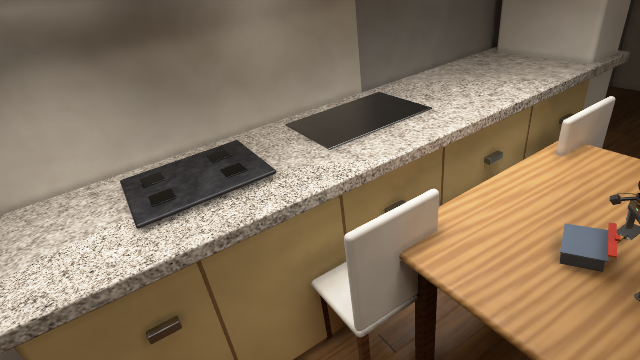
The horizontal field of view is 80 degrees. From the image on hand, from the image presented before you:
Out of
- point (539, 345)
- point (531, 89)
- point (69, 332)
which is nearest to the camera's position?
point (539, 345)

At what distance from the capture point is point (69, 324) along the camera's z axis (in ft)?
4.053

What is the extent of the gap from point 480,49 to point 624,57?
3.048 ft

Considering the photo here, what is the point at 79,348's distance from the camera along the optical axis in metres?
1.285

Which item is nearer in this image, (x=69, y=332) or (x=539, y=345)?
(x=539, y=345)

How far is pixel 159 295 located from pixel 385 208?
1068 mm

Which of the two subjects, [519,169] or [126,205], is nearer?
[126,205]

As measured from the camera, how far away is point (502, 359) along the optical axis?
1.817m

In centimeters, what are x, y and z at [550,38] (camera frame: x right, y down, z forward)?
(158.1, -97.0, 259.7)

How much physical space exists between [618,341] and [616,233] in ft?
1.256

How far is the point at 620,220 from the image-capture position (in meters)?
1.442

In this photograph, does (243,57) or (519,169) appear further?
(243,57)

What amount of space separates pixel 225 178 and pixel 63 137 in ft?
2.553

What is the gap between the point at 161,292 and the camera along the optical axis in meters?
1.375

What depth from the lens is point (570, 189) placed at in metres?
1.647

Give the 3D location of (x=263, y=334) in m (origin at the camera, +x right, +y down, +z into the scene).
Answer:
(-0.260, 0.711, 1.743)

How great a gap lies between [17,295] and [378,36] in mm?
2240

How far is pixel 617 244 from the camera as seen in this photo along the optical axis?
4.394ft

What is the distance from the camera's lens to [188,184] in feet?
5.406

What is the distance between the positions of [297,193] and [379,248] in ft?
1.316

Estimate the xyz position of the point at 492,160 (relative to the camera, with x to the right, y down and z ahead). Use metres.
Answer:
(0.986, -0.111, 2.165)

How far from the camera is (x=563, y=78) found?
7.500 feet

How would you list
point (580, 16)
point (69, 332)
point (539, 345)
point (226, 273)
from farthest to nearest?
point (580, 16)
point (226, 273)
point (69, 332)
point (539, 345)
